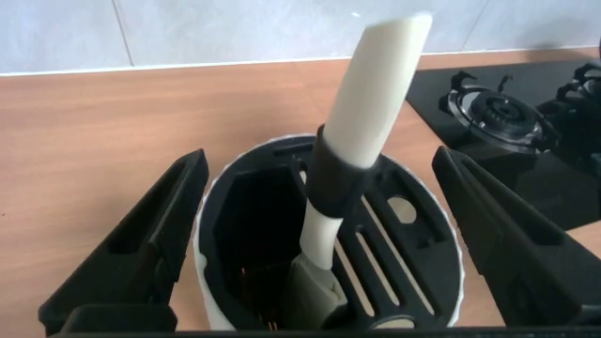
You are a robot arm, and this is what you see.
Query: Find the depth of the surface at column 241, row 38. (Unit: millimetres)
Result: 615 millimetres
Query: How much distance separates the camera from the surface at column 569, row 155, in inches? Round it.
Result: 19 inches
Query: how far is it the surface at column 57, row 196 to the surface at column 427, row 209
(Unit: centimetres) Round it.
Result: 42 centimetres
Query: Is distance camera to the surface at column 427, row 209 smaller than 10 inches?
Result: Yes
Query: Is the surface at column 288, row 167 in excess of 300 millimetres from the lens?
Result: No
